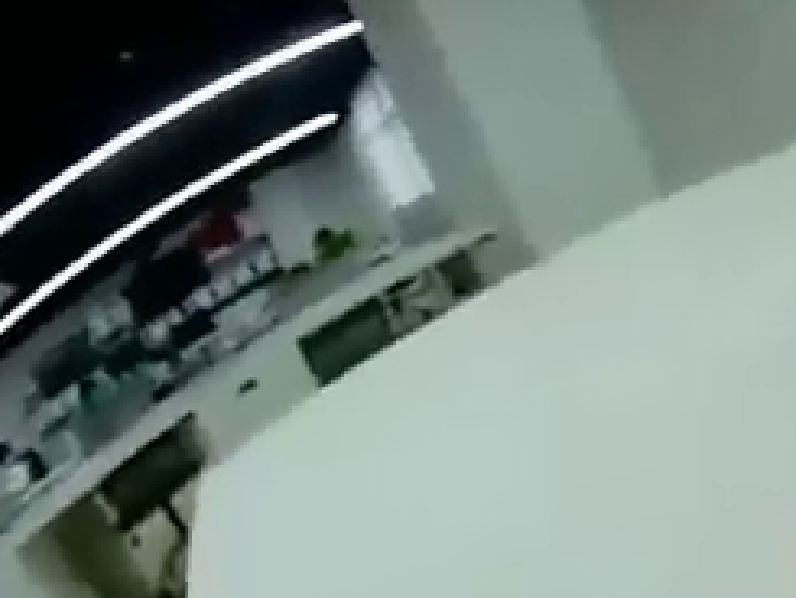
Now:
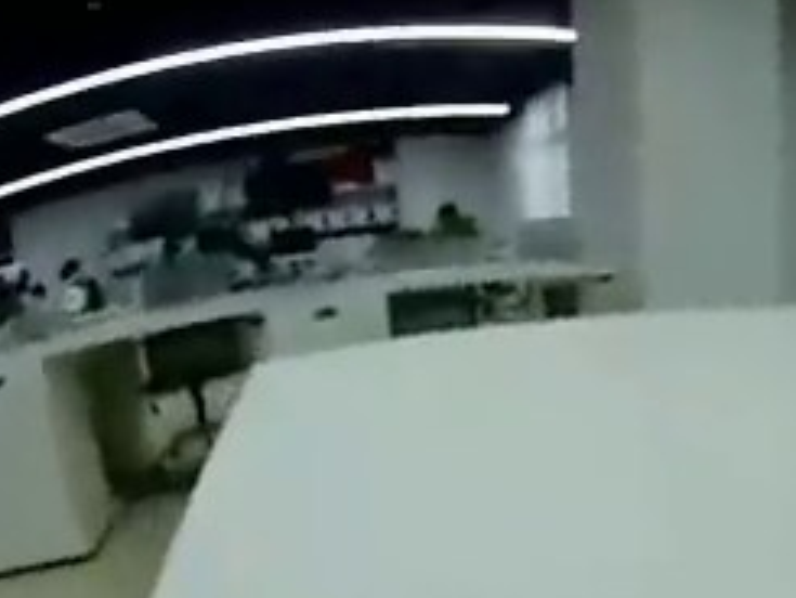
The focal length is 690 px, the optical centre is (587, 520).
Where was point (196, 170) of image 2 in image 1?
[76, 305]
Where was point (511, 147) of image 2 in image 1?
[354, 147]
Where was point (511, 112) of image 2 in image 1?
[339, 116]
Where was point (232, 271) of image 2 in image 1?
[150, 380]
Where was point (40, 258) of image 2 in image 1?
out of view
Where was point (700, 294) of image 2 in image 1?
[582, 210]
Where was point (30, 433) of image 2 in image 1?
out of view
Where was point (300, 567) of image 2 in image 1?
out of view
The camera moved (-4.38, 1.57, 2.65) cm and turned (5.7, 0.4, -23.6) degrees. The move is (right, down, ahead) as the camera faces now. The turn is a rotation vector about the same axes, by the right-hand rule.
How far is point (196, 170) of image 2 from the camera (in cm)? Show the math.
In image 1: (76, 305)
Lens distortion: too large to triangulate
Depth by eye ≈ 401.0 cm
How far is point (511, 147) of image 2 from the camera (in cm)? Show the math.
In image 1: (354, 147)
Lens distortion: too large to triangulate
Depth by eye ≈ 478.4 cm
